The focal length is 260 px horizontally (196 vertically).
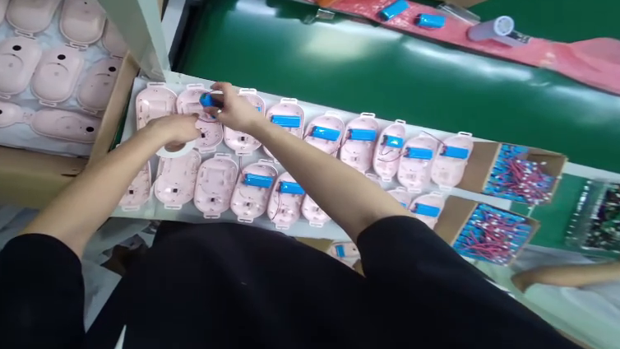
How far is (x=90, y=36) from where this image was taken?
1.366 ft

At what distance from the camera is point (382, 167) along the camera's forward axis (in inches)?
31.68

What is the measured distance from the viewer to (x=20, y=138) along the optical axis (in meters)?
0.409

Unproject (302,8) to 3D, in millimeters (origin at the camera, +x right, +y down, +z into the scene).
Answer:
(-6, -556, 623)

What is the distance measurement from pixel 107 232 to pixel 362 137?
1040 mm

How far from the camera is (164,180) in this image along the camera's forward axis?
540 mm

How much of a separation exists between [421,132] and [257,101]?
45.2 cm

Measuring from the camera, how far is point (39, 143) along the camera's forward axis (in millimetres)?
437

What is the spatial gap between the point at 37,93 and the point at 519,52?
4.227 ft

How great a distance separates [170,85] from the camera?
1.572ft

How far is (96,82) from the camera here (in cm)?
45.9

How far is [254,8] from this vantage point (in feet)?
2.180

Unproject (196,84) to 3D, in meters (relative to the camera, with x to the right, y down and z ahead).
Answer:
(-0.232, -0.258, 0.493)

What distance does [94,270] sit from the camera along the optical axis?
35.54 inches

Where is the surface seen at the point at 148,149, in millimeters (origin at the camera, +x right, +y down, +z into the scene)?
(-230, -44, 328)
